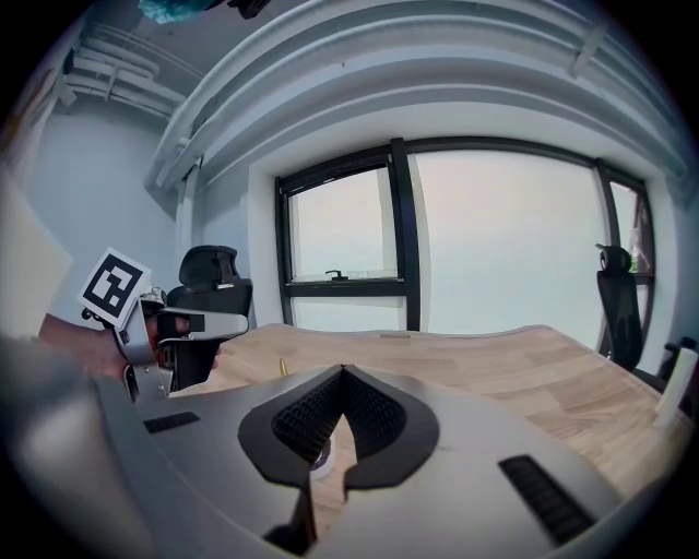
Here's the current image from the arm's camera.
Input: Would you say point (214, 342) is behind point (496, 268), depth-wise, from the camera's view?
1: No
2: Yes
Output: 1
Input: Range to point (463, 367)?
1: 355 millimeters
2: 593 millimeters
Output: 1
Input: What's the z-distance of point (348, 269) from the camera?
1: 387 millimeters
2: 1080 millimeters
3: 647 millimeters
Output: 2
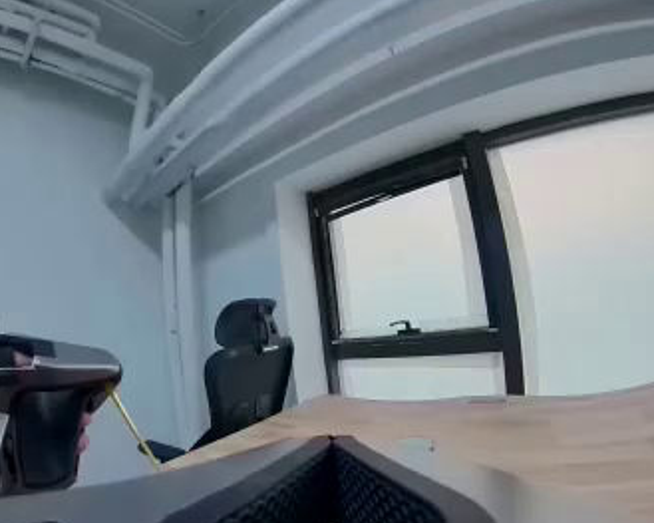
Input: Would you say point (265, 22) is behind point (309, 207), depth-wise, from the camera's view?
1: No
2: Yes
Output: 1
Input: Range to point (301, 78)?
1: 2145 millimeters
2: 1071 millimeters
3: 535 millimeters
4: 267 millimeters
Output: 2
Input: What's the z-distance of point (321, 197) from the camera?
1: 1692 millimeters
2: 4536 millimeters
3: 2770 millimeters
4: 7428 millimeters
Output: 1
